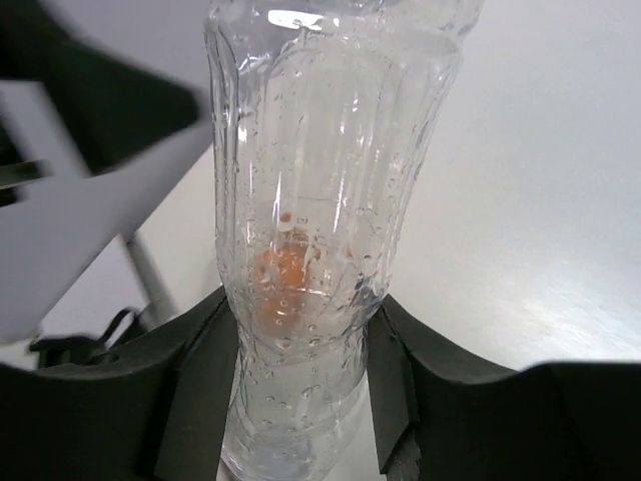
camera to the surface at (503, 217) longer than camera to the surface at (206, 69)? (yes/no)
no

distance from camera to the surface at (53, 143) in centimetres? A rough figure will do. Spell it out.
fifty-seven centimetres

Determine whether the surface at (89, 91) or the surface at (404, 401) is closer to the camera.
the surface at (404, 401)

Which sits closer to the camera, the surface at (556, 289) or the surface at (88, 276), in this frame?
the surface at (556, 289)

Using depth, how far is the surface at (206, 69) from the surface at (503, 217) in centimetres? A rough figure will do. Spell it out.
fifty-one centimetres

